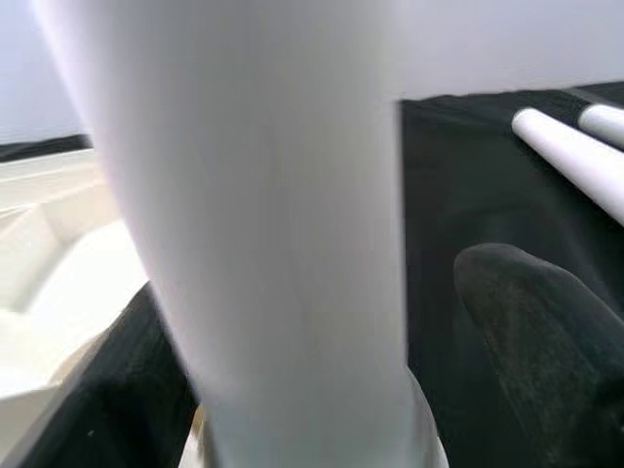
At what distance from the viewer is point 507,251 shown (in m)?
0.083

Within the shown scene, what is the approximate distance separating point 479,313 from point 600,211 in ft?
0.714

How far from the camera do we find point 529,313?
0.226 feet

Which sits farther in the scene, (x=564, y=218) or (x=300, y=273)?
(x=564, y=218)

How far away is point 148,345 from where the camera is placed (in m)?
0.063

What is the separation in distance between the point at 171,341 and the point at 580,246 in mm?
229

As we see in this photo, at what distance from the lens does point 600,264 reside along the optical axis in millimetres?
200

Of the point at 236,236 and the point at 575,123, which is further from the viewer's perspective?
the point at 575,123

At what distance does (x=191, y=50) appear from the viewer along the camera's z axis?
39mm

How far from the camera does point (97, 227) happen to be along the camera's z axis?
332 millimetres

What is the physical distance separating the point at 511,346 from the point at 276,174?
0.186 ft

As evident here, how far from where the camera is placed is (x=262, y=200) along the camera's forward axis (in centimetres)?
5.2

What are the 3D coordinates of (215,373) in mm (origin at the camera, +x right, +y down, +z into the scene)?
(-15, 23, 63)

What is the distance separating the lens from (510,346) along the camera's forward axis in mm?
75

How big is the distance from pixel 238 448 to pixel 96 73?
6.0cm

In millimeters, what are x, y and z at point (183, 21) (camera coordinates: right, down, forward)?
(-12, -20, 38)

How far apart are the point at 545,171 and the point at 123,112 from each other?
1.102 feet

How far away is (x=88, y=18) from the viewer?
1.51 inches

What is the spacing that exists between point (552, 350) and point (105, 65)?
0.074 m

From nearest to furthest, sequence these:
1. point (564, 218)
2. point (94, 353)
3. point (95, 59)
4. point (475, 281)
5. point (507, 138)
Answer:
1. point (95, 59)
2. point (94, 353)
3. point (475, 281)
4. point (564, 218)
5. point (507, 138)

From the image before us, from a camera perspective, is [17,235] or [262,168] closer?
[262,168]

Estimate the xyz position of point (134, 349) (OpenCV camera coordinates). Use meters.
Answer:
(-0.028, 0.019, 0.061)

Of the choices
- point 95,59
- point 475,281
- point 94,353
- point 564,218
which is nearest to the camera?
point 95,59
